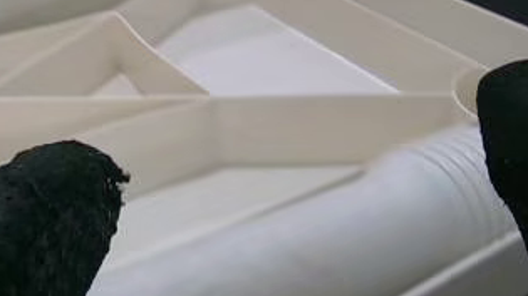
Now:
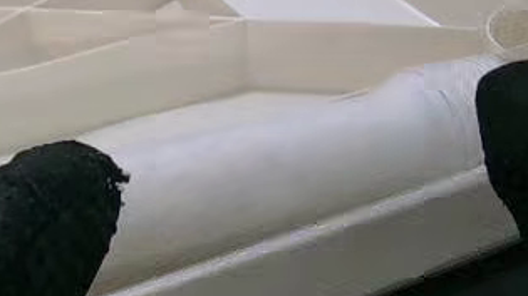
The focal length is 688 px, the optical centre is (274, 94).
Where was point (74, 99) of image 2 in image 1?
hidden
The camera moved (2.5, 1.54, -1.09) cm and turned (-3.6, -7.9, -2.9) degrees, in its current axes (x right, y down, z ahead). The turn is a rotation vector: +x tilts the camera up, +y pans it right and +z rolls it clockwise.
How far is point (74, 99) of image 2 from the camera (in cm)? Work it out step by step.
Match in image 1: hidden, so can't triangulate
Estimated depth ≈ 26.2 cm
